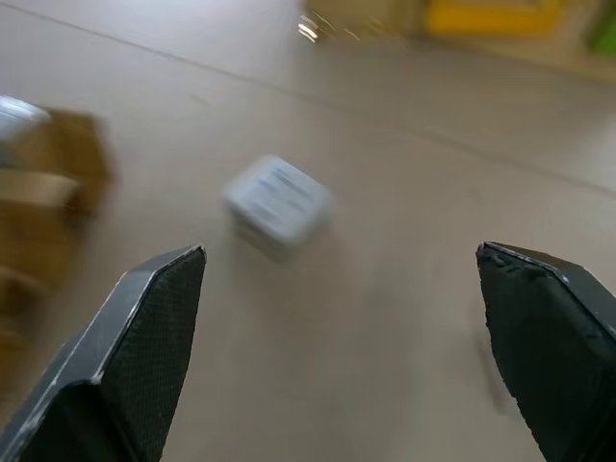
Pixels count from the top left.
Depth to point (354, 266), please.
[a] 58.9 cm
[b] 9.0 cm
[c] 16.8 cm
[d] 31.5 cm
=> [c]
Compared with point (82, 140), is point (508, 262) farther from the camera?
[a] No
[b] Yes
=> [a]
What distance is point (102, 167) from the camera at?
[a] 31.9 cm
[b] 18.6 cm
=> [b]
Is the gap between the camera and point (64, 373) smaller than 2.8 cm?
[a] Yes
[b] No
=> [b]
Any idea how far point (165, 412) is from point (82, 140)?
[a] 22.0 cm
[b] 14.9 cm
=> [b]
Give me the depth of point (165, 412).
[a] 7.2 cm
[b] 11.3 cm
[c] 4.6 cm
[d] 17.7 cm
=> [a]
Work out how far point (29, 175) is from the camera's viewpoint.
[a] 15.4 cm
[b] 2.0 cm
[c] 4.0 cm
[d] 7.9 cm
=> [a]
